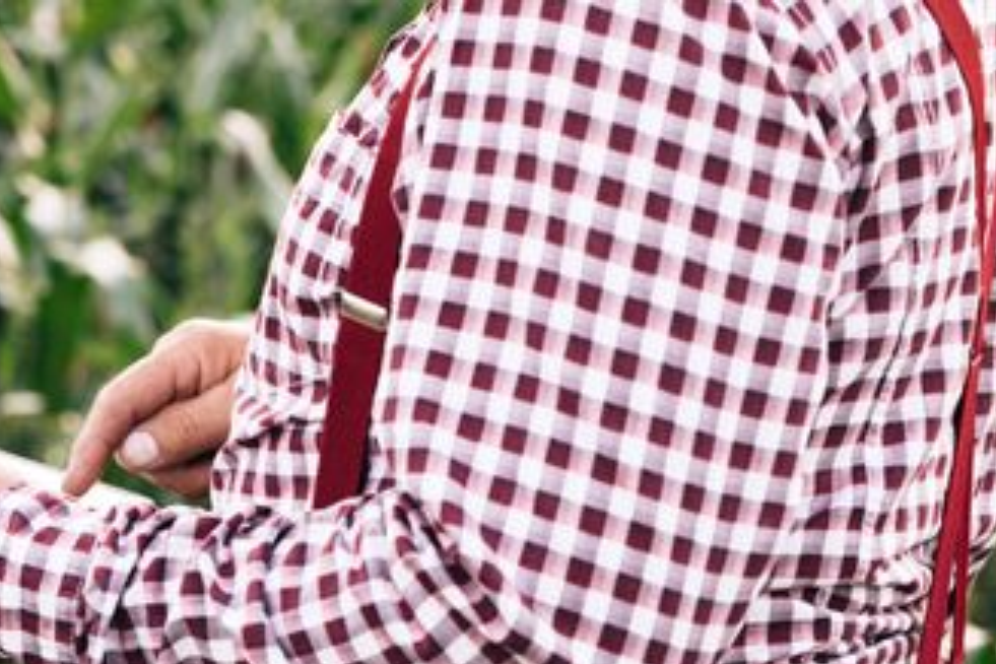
Report the depth value at the red suspender strap located at (367, 315). I need it in m.
Answer:
1.70
